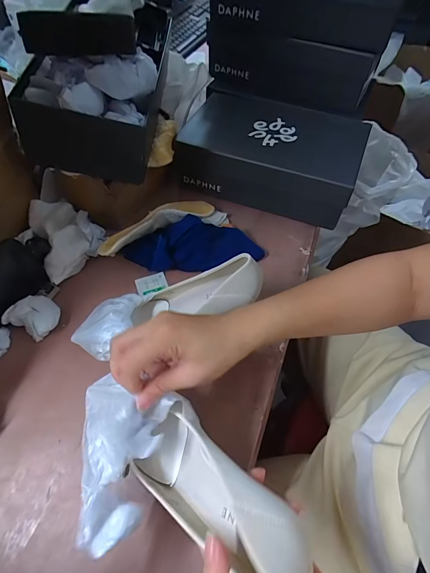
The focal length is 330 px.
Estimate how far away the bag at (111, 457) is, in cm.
28.8
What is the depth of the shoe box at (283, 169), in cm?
59.6
